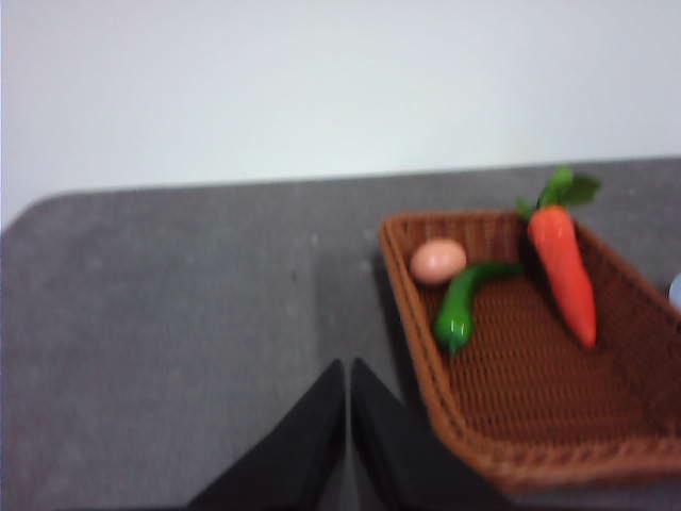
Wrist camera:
[request] How far does the camera sit from point (644,331) in mm? Reply in plain English.
[reply] 360 millimetres from the camera.
[request] How far does the camera sit from point (336,225) in mm? Reply in plain English.
[reply] 630 millimetres from the camera.
[request] How far does the camera sit from point (445,319) in mm? Reply in plain English.
[reply] 377 millimetres from the camera.
[request] How far does the camera sit from point (6,424) in mm? Reply in plain English.
[reply] 348 millimetres from the camera.
[request] How far does the camera sit from point (108,25) in mm? Reply in plain English.
[reply] 636 millimetres from the camera.
[request] How far does the camera sit from point (638,34) in mm? Reply in plain English.
[reply] 743 millimetres from the camera.
